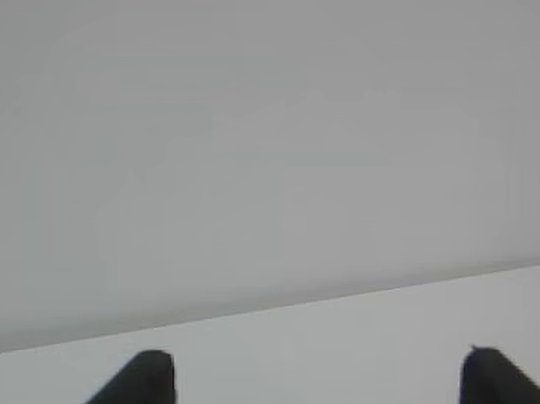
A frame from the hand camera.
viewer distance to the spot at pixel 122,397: 10 cm
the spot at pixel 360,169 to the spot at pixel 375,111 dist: 5 cm
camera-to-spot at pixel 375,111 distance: 57 cm
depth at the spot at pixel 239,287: 60 cm
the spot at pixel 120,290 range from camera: 55 cm
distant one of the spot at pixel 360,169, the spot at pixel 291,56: The spot at pixel 360,169
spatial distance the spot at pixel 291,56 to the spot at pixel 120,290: 22 cm
